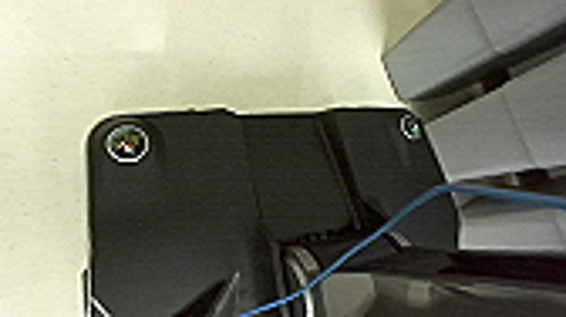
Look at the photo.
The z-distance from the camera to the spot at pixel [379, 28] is 113.2 cm.
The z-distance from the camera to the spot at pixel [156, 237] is 41.5 cm.
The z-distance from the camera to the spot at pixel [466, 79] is 96.9 cm.
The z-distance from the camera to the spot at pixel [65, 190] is 63.5 cm.
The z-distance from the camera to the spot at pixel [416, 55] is 96.7 cm.
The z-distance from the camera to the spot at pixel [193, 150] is 46.6 cm.
